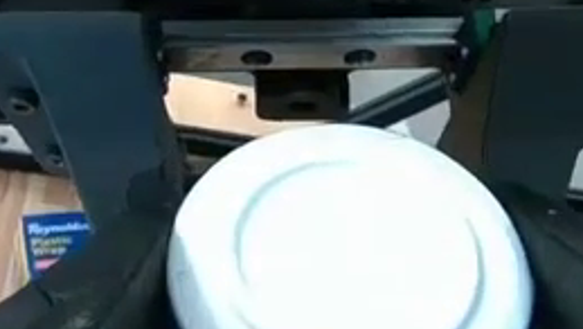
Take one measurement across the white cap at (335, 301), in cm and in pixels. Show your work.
True size: about 4.2 cm
Edges: (172, 301), (532, 301)
Apparent size = 532 - 172 = 360 px
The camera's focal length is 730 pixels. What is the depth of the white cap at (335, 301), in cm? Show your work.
Depth = focal length * true size / apparent size = 730 * 4.2 / 360 = 8.5 cm
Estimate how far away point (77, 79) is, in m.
0.12
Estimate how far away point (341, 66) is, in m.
0.15
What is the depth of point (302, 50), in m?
0.14
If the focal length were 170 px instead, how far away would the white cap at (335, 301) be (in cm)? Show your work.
Depth = focal length * true size / apparent size = 170 * 4.2 / 360 = 2.0 cm
